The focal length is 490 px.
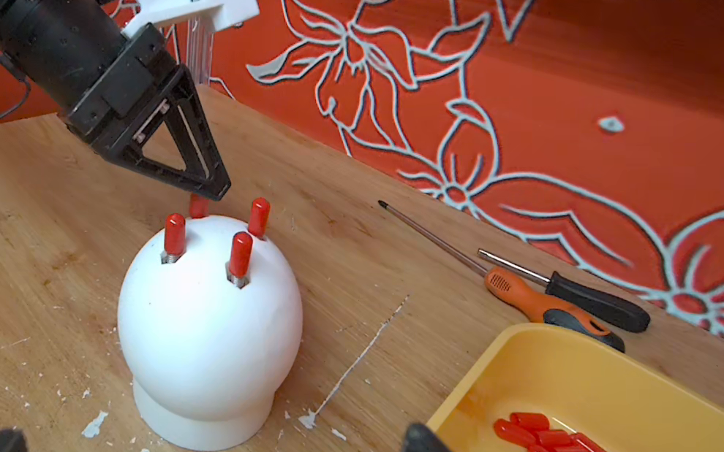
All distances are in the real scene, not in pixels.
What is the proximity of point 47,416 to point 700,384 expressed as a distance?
0.50 m

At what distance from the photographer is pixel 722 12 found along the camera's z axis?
51.7 centimetres

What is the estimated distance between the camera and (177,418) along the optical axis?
0.945 ft

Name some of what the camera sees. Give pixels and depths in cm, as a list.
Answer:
- white dome [209,322]: 26.7 cm

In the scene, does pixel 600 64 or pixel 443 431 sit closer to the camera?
pixel 443 431

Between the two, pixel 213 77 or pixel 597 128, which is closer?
pixel 597 128

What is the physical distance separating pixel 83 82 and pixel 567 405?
0.38 metres

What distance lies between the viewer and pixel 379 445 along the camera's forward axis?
356 millimetres

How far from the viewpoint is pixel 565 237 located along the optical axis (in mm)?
643

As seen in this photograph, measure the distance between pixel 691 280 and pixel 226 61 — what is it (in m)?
0.68

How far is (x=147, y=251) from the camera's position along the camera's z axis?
28.3cm

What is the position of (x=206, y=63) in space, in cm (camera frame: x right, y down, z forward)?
(-29.4, -29.1, 87.9)

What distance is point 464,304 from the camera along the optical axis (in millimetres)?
509

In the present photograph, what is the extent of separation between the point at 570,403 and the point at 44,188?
1.684ft

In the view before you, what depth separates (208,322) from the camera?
266 mm

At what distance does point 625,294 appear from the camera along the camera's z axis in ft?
2.01

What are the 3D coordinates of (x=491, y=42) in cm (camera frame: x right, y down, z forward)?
(13.8, -20.0, 61.8)

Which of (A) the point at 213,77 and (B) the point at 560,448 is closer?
(B) the point at 560,448
